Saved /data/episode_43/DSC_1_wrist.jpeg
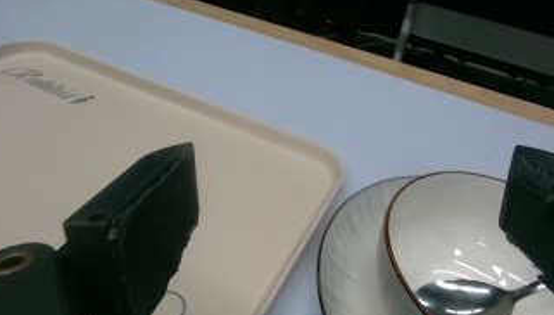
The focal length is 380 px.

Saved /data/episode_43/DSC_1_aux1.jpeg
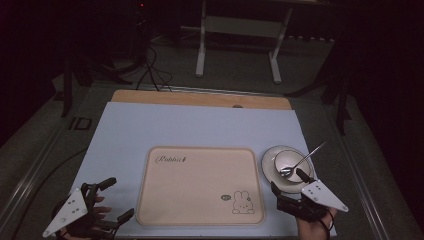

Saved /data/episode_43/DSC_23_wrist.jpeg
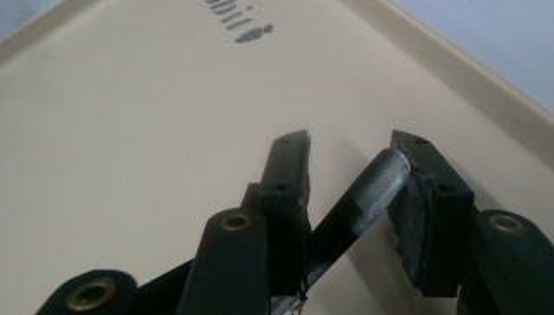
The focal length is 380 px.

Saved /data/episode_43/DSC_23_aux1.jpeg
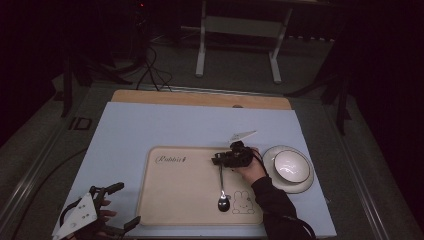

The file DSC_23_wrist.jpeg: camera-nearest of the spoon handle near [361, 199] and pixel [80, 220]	spoon handle near [361, 199]
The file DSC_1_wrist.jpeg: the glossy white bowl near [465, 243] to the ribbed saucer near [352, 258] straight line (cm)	6.8
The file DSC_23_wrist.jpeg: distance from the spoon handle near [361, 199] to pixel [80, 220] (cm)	13.5
